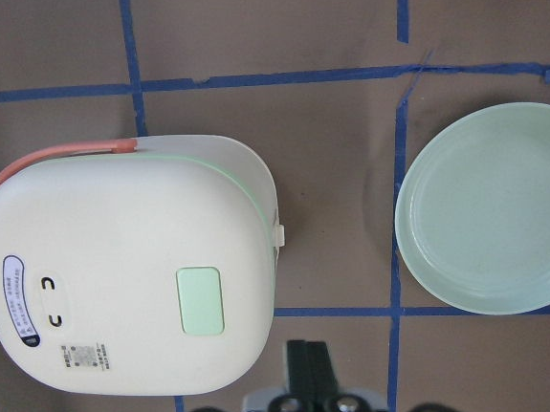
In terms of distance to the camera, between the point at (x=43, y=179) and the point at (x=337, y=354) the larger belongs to the point at (x=337, y=354).
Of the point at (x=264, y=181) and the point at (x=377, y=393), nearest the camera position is the point at (x=264, y=181).
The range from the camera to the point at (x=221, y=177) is 0.266 metres.
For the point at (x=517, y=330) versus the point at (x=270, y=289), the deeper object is the point at (x=517, y=330).
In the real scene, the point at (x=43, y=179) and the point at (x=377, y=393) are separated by 0.409 metres, point to point.
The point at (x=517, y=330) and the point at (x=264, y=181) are 0.315 metres apart.
